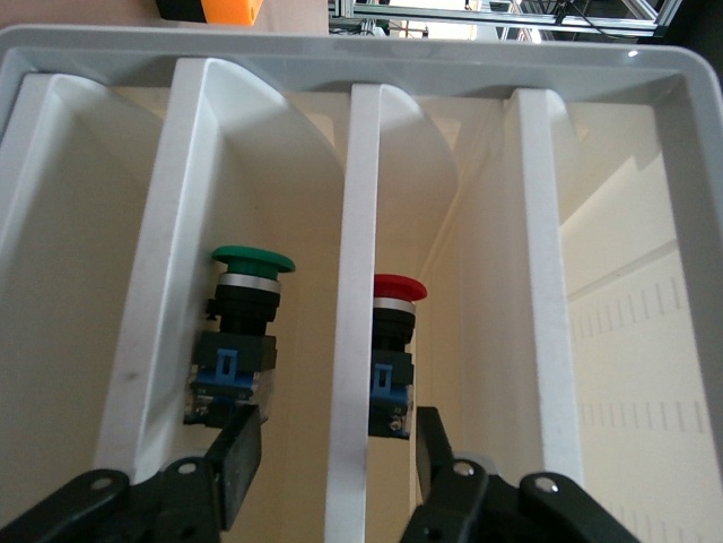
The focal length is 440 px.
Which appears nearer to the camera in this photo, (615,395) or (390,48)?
(390,48)

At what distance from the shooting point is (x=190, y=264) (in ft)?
0.539

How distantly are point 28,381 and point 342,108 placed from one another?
17.0 centimetres

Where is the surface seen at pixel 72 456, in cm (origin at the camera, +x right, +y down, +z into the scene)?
(-13.0, 8.0, 19.3)

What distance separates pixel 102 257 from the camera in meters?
0.209

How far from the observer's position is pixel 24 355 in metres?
0.167

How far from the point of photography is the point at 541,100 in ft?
0.575

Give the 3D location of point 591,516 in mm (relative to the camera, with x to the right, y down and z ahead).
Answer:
(49, 52, 93)

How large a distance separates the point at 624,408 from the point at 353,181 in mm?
167

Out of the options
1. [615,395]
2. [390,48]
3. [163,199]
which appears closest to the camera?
[163,199]

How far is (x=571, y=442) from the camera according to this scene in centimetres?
13.4

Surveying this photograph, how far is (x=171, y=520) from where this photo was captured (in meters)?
0.087

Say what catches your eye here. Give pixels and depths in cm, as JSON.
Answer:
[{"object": "like green-capped button", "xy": [243, 328], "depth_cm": 19.3}, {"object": "cabinet", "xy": [339, 45], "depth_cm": 17.3}]

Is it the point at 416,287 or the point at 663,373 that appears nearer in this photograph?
the point at 663,373

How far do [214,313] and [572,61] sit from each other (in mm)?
183

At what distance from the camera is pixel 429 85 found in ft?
0.599

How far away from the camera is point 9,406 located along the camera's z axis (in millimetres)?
162

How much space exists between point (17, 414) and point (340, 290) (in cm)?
13.3
